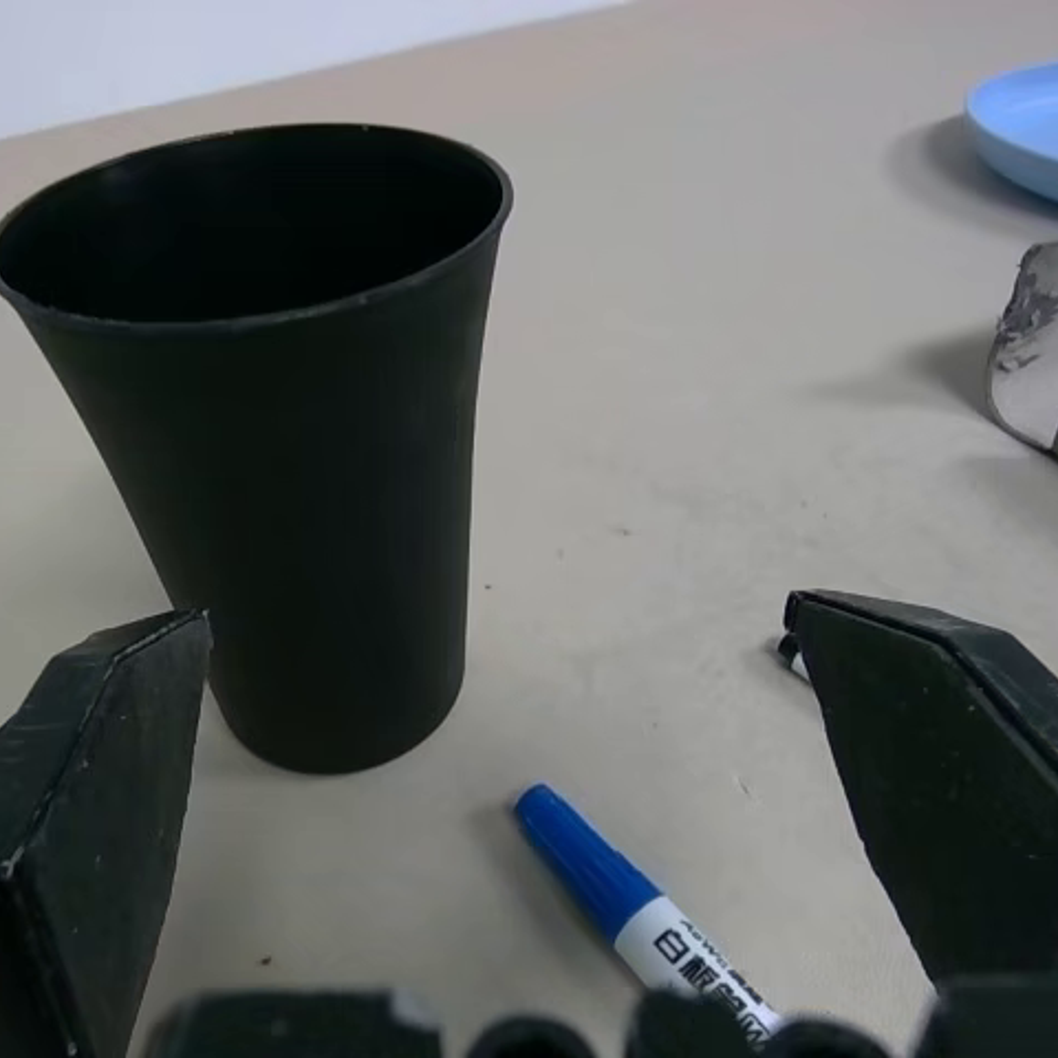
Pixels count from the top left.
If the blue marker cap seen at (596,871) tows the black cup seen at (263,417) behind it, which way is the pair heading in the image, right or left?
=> Right.
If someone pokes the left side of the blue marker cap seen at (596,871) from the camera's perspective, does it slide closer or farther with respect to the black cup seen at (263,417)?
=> Farther.
